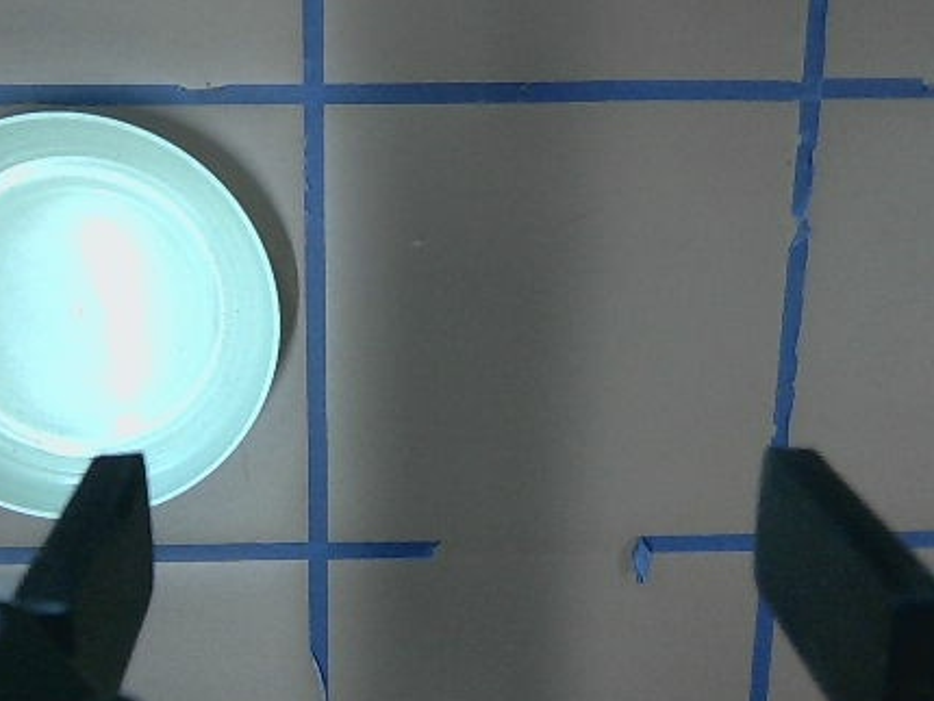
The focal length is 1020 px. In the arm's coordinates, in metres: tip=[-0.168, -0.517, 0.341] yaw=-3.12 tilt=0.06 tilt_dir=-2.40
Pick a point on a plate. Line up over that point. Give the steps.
Plate: at (68, 302)
Spot straight below the gripper: (386, 197)
Offset right in the picture ≈ -0.156 m
Offset up in the picture ≈ -0.049 m
Picture right, in the arm's axes = (cos(yaw), sin(yaw)) = (cos(-3.12), sin(-3.12)) = (-1.000, -0.022)
Picture up, in the arm's axes = (-sin(yaw), cos(yaw)) = (0.022, -1.000)
Move = offset right · picture right + offset up · picture up = -0.156 · (-1.000, -0.022) + (-0.049) · (0.022, -1.000) = (0.155, 0.052) m
Target = tip + move = (-0.168, -0.517) + (0.155, 0.052) = (-0.013, -0.465) m
Distance to move = √(0.155² + 0.052²) = 0.163 m
Lined up before the move (within 0.02 m)? 0.163 ≥ 0.02, so no
